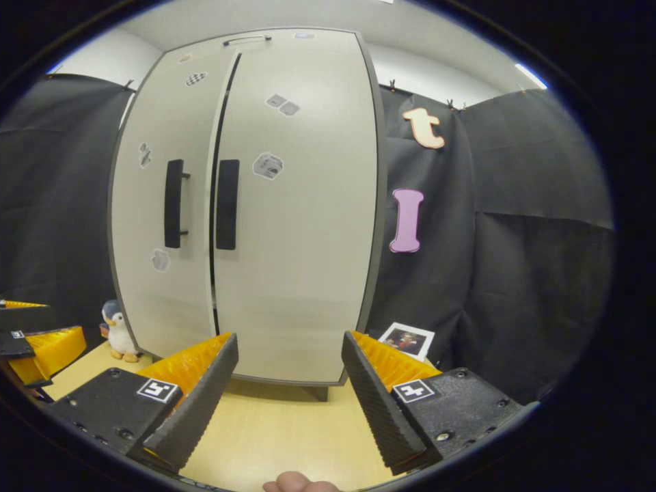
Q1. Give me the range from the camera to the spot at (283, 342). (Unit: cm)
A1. 35.6

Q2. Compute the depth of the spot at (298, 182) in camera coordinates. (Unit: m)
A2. 0.298

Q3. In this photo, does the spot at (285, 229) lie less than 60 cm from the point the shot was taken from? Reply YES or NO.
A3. YES.

